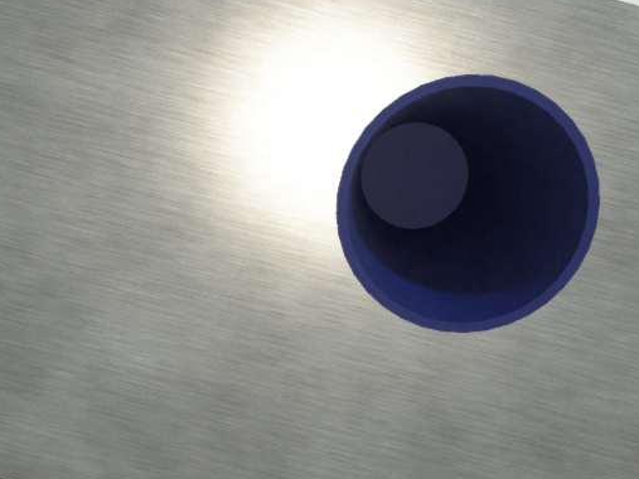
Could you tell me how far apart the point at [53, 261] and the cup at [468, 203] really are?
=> approx. 7.0 in
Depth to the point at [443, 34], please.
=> approx. 9.6 in
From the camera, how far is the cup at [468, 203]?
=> approx. 9.7 in
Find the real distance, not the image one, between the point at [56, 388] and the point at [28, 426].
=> approx. 0.9 in
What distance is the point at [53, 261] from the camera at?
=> approx. 10.3 in
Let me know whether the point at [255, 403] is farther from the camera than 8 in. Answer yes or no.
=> yes
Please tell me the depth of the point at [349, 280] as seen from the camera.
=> approx. 10.4 in
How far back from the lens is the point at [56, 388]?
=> approx. 10.8 in
